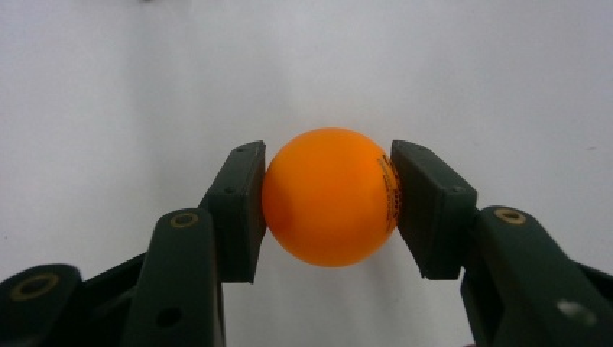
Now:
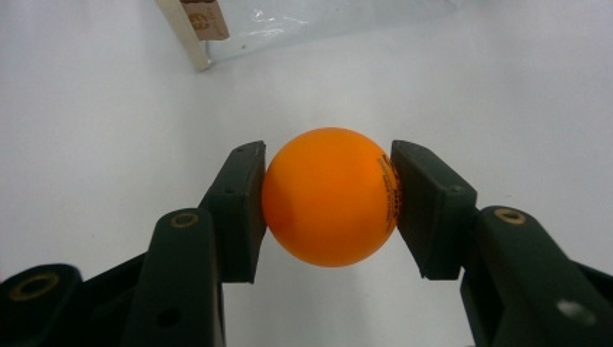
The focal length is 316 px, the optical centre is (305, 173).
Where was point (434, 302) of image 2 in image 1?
hidden
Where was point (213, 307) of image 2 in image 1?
on the gripper
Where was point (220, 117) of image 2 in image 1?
[176, 63]
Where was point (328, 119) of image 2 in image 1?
[327, 56]
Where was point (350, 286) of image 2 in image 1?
[369, 290]
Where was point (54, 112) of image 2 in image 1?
out of view
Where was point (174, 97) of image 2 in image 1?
[111, 39]
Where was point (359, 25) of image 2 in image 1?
out of view
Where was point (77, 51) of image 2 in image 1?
out of view
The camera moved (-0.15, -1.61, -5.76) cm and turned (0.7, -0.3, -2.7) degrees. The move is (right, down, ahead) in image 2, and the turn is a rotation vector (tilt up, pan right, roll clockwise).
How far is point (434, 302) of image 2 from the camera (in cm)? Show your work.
In image 1: hidden, so can't triangulate
Depth by eye ≈ 18.4 cm
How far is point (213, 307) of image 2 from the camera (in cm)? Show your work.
In image 1: it moves with the camera, so can't triangulate
Depth by eye ≈ 5.1 cm
